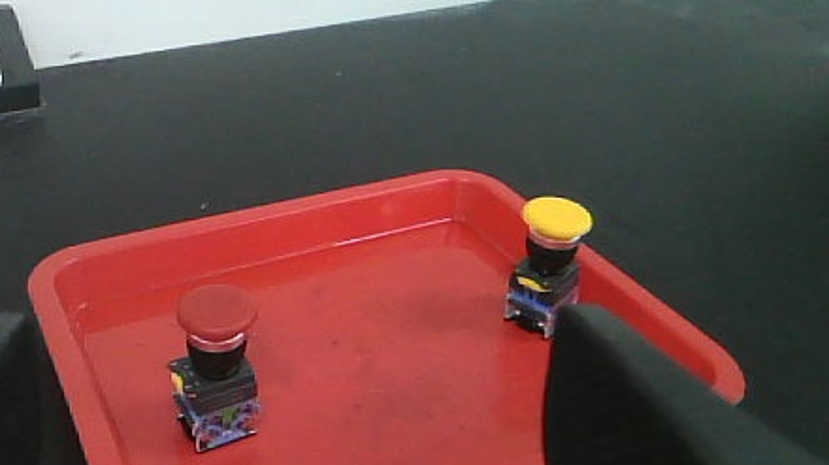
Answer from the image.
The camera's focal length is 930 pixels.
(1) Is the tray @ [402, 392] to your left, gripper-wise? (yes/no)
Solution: no
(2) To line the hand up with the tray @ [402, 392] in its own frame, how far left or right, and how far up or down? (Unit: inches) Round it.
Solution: right: 2 inches and down: 9 inches
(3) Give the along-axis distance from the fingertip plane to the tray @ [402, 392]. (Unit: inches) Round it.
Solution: 13 inches
